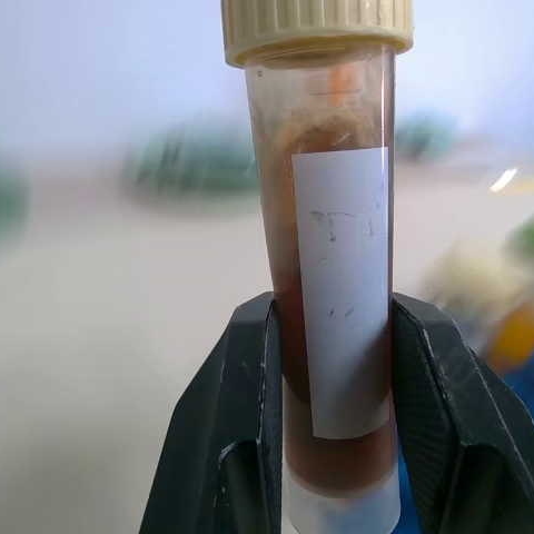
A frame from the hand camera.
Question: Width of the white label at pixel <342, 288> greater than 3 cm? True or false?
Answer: false

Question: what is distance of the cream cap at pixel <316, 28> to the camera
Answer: 6.4 cm

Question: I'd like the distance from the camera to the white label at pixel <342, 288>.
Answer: 7.8 cm

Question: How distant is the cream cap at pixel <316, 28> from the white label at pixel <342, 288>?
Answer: 4.2 cm

